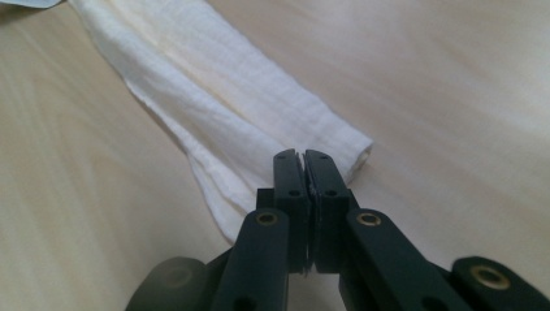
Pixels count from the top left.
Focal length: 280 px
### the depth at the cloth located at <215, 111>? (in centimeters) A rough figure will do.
13 cm

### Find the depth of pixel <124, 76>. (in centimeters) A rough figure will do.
17 cm

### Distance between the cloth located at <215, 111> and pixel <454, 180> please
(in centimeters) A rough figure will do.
11 cm

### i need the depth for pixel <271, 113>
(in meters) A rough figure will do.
0.13 m

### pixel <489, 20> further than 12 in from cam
No

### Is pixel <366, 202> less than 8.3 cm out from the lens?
No

